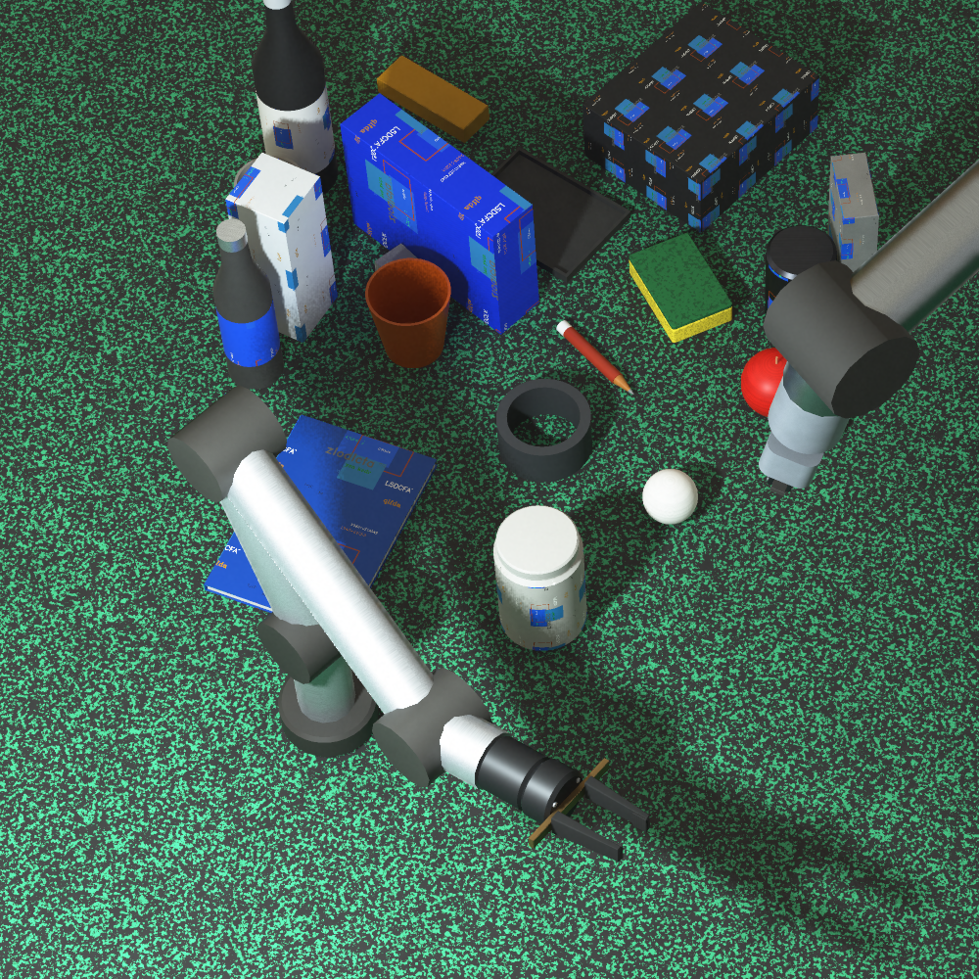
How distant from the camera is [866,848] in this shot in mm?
3334

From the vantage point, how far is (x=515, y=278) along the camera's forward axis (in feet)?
12.014

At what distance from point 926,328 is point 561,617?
21.82 inches

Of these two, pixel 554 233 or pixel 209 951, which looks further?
pixel 554 233

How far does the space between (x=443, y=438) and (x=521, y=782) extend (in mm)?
663

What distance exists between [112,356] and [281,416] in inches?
8.06

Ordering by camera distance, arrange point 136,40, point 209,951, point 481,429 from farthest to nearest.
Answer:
1. point 136,40
2. point 481,429
3. point 209,951

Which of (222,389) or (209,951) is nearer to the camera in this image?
(209,951)

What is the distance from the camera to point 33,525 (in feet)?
11.820

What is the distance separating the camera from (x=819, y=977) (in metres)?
3.258

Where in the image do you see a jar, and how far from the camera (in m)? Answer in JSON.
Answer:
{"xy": [540, 578], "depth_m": 3.372}

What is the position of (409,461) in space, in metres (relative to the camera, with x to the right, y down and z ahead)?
(-0.083, -0.029, 3.610)

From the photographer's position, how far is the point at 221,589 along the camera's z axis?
11.585 feet

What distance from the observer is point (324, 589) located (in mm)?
3126

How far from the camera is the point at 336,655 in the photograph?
3300 millimetres

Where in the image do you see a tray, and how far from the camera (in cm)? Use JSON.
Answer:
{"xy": [561, 213], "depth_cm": 379.8}

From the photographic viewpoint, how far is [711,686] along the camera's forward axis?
135.69 inches

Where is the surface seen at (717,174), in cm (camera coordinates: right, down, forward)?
(24.4, -33.8, 372.5)

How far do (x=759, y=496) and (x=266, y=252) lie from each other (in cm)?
57.2
